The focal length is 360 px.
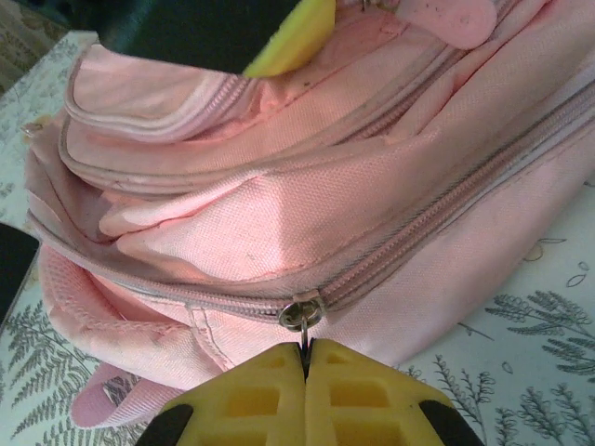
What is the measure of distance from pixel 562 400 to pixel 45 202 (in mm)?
218

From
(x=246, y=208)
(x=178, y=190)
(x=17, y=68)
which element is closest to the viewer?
(x=246, y=208)

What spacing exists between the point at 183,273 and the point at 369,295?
55 mm

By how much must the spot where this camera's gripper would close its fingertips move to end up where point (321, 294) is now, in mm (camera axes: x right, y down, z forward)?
(4, -17, 3)

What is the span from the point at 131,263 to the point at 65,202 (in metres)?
0.063

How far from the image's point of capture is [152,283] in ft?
0.362

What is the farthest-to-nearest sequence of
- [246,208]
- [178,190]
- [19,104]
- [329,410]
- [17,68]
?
1. [17,68]
2. [19,104]
3. [178,190]
4. [246,208]
5. [329,410]

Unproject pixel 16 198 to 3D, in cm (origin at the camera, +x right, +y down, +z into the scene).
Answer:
(-25.7, -2.2, 32.4)

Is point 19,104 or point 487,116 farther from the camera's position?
point 19,104

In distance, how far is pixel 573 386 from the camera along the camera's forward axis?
12.5 centimetres

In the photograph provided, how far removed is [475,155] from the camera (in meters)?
0.100

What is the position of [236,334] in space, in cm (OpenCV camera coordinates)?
(-1.9, 3.3, 10.6)

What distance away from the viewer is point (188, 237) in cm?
10.2

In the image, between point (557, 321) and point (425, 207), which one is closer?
point (425, 207)

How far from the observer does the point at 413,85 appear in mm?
109

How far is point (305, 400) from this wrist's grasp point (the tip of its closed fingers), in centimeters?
2.8

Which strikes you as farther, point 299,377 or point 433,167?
point 433,167

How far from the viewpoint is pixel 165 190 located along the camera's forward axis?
0.400ft

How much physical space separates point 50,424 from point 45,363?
0.038 m

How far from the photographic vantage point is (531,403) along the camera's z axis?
0.126m

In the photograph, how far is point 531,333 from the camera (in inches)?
5.36

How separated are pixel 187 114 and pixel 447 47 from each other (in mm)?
84

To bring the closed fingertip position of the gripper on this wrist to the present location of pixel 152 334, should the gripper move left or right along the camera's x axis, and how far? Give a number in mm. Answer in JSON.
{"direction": "left", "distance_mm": 51}

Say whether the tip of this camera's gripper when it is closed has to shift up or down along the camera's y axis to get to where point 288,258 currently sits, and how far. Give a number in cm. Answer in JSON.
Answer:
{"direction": "up", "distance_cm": 2.7}

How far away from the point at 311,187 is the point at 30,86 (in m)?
0.506

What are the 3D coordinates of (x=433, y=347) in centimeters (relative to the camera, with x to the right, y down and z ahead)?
(5.4, 5.0, 14.6)

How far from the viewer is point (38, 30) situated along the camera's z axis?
0.501 meters
